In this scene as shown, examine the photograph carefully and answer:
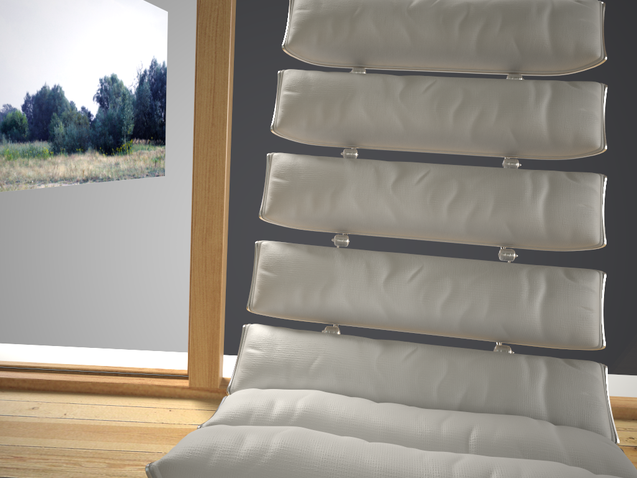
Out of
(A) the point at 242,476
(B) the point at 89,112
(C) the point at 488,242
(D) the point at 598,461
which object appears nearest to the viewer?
(A) the point at 242,476

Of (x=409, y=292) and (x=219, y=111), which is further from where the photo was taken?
(x=219, y=111)

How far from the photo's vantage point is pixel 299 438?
59 centimetres

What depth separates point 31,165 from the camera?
62.3 ft

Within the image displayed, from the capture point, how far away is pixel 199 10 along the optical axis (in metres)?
1.32

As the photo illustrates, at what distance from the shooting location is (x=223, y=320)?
4.77 feet

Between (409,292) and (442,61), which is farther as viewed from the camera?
(442,61)

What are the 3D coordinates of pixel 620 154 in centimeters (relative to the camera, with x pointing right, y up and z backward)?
(77, 17, -141)

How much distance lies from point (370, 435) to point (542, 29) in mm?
713

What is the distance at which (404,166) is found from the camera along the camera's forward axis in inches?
36.2

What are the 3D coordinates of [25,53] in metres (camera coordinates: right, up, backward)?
(-9.72, 5.60, -18.31)

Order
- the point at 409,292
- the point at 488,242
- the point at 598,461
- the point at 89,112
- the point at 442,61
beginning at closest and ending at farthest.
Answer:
the point at 598,461 → the point at 409,292 → the point at 488,242 → the point at 442,61 → the point at 89,112

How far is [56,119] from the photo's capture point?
19980 millimetres

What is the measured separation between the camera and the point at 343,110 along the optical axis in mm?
940

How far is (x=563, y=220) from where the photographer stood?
86 centimetres

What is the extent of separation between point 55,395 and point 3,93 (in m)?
19.2

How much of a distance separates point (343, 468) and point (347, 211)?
1.45ft

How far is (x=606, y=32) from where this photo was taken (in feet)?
4.46

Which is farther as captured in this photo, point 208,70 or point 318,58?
point 208,70

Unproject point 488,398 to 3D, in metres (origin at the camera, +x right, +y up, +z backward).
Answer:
(0.24, -0.25, -0.78)

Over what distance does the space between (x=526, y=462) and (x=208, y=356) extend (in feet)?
3.29

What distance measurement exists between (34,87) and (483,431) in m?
21.2

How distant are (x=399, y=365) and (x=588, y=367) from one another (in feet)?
0.91
